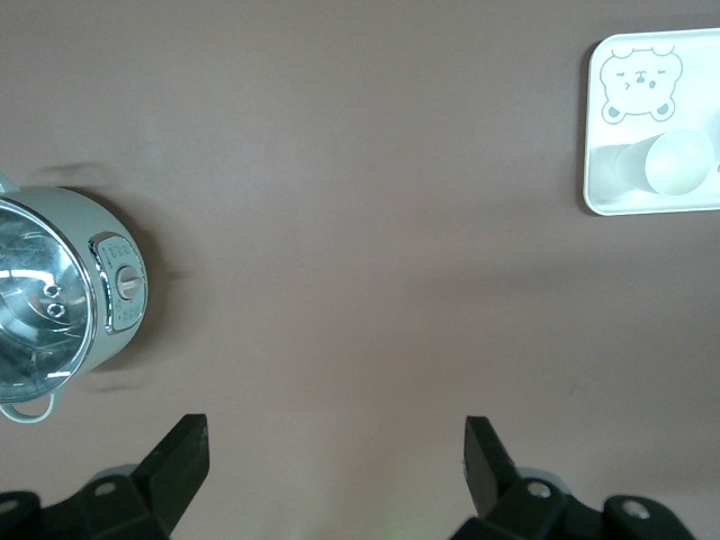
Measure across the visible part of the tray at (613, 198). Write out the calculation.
True size ≈ 22.3 cm
Edge pixels: (651, 33), (651, 213)
Size in the image = 213 - 33 = 180 px
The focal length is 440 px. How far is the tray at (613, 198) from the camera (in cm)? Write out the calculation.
Distance = focal length * true size / size in the image = 440 * 22.3 / 180 = 54.5 cm
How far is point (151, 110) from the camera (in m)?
0.56
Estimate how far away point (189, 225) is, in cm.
59.4
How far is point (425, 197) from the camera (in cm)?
58.3
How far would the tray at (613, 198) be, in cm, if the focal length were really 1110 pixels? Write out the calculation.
Distance = focal length * true size / size in the image = 1110 * 22.3 / 180 = 137.5 cm
